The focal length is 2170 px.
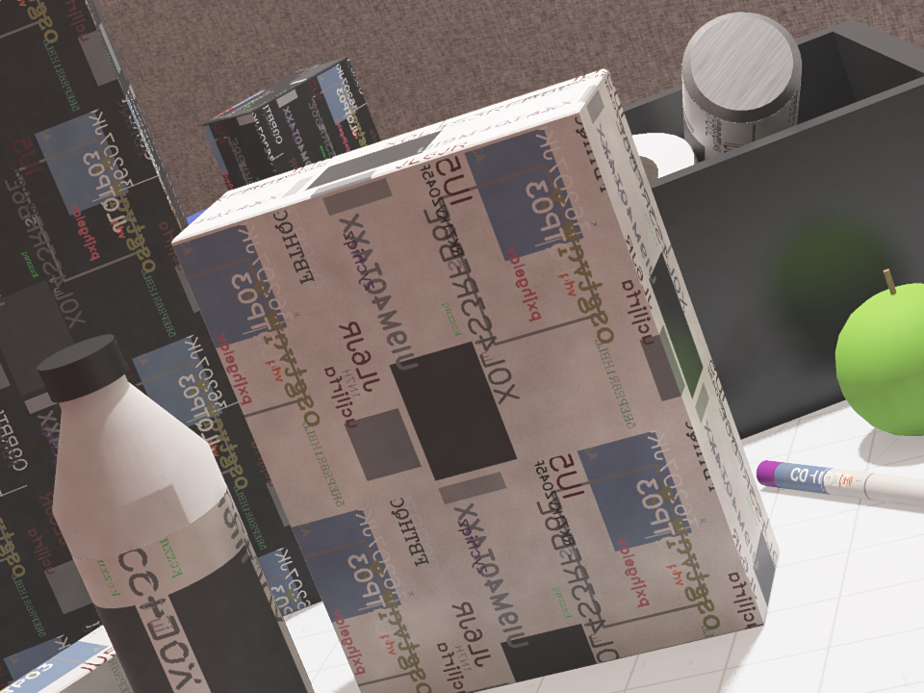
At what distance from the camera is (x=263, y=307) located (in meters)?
0.771

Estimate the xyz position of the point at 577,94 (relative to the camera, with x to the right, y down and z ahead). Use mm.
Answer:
(40, -87, 748)

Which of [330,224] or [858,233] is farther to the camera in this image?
[858,233]

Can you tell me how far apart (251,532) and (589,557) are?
21.6cm

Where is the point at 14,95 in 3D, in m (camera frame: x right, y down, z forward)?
(-0.183, -0.103, 0.889)

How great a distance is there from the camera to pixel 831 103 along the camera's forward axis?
3.639 ft

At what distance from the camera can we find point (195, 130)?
16.786 ft

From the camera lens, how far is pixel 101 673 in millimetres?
847

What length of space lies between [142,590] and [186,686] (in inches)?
1.59

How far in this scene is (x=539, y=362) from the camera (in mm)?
755

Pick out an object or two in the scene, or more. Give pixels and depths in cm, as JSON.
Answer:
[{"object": "bottle", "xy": [160, 539], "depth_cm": 77.7}]

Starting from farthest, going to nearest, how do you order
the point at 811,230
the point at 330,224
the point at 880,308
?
the point at 811,230 > the point at 880,308 > the point at 330,224

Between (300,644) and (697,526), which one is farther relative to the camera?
(300,644)

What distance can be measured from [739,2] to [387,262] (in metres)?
3.289

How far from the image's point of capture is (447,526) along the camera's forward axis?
30.91 inches

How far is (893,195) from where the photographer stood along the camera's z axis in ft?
3.056

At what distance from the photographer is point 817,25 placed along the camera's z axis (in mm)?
3858

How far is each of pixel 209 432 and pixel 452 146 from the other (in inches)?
9.51
